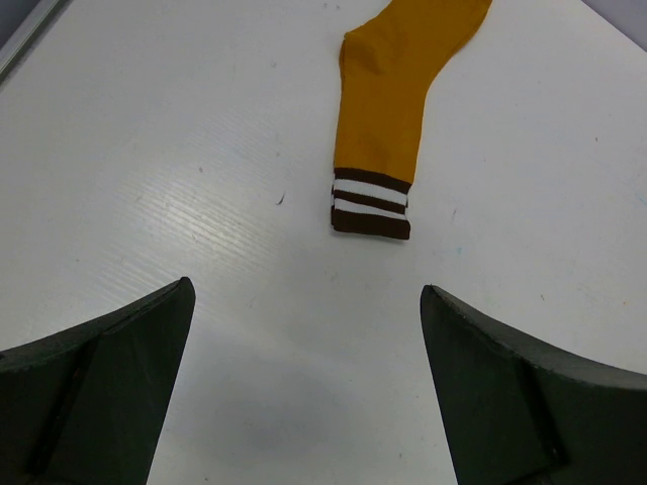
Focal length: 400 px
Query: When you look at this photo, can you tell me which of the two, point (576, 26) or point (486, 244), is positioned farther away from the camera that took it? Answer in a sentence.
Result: It's point (576, 26).
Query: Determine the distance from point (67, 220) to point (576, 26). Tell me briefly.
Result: Roughly 55.4 centimetres.
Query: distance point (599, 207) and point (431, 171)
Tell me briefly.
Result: About 20.6 centimetres apart.
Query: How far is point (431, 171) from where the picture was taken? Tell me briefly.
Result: Around 37.7 centimetres.
